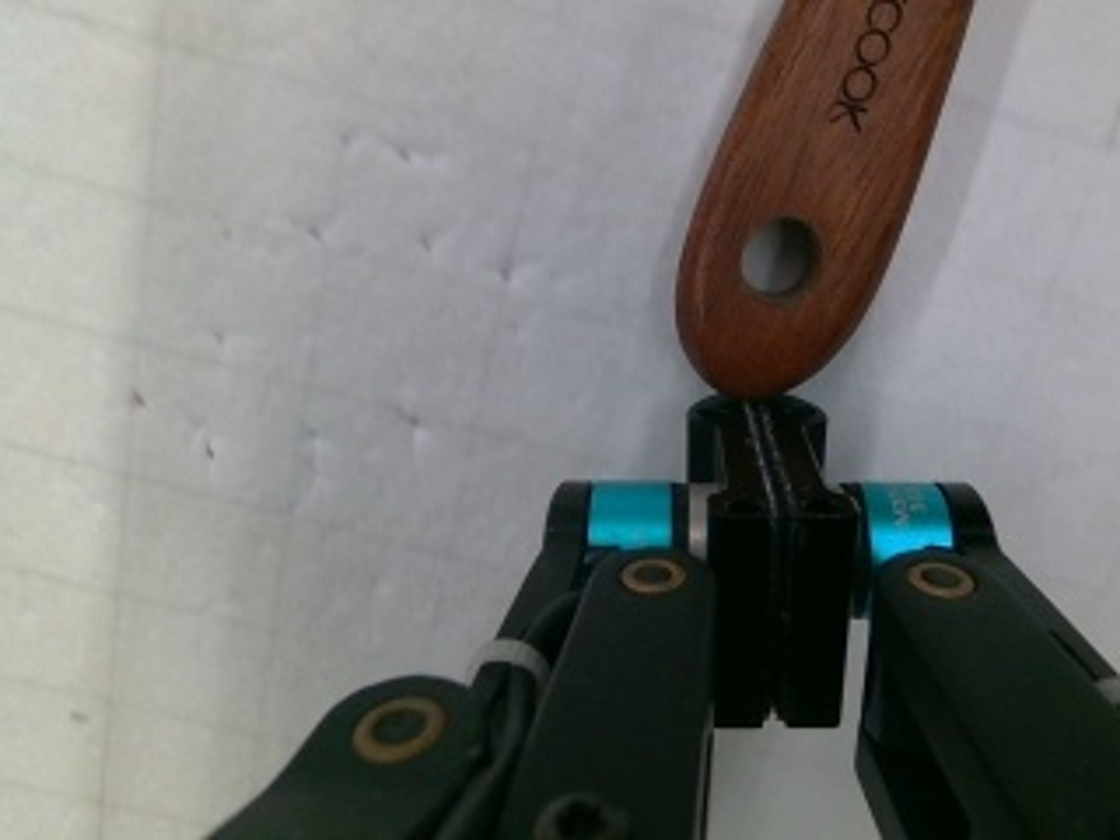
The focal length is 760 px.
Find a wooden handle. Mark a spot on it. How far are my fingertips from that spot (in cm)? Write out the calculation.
Where the fingertips would meet: at (740, 470), depth ≈ 11.4 cm
Wooden handle: at (817, 166), depth ≈ 8.1 cm
Ahead = object depth - fingertip depth = 8.1 - 11.4 = -3.3 cm
Right of the fingertips ≈ 0.5 cm
Down from the fingertips ≈ -3.5 cm
Distance = sqrt(ahead^2 + right^2 + down^2) = sqrt((-3.3)^2 + 0.5^2 + (-3.5)^2) = 4.8 cm
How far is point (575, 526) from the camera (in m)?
0.075
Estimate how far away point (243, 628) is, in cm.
11.6
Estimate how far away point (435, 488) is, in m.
0.110
